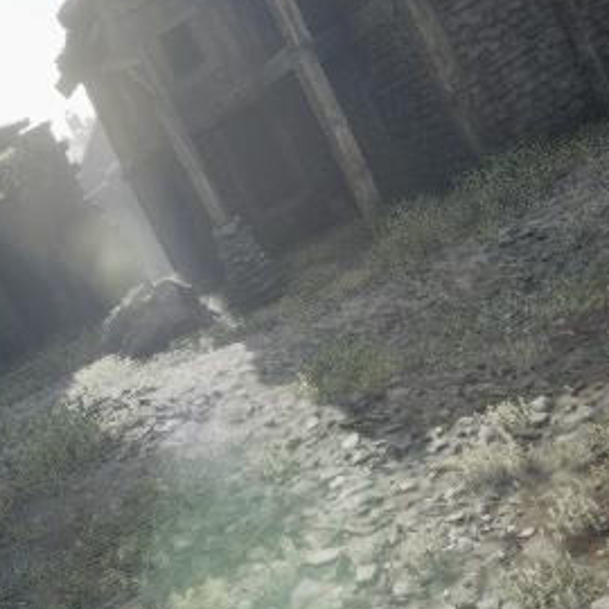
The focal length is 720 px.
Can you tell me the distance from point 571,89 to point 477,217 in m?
4.56

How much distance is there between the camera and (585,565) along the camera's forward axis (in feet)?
14.4

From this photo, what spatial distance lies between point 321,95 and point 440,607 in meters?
10.9

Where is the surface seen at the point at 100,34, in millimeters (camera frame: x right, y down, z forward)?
(-4417, -5746, 15064)

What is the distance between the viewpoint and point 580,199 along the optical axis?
10692 millimetres

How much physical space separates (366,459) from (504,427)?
119 cm

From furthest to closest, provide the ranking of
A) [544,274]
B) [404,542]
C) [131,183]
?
[131,183], [544,274], [404,542]

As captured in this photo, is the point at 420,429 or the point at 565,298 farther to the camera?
the point at 565,298

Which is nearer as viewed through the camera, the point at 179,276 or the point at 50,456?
the point at 50,456

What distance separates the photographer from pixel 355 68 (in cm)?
1673

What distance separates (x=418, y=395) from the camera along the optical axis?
731 centimetres

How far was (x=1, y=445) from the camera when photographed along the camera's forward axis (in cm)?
1080

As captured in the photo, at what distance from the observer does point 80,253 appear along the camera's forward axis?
82.9ft

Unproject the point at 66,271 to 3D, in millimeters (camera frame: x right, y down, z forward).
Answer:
(-7594, -1039, 21892)

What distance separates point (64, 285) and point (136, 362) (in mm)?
10314

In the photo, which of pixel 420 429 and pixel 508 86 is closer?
pixel 420 429

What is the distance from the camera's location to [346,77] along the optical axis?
17437mm

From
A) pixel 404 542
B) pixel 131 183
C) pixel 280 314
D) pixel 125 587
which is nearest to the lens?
pixel 404 542

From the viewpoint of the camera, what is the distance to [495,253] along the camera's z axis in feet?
35.0

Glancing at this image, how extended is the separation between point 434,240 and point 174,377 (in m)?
4.86

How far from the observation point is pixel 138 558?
649 cm

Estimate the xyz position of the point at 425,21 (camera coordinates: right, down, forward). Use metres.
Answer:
(2.02, -5.13, 14.13)

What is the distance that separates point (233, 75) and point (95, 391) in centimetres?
780
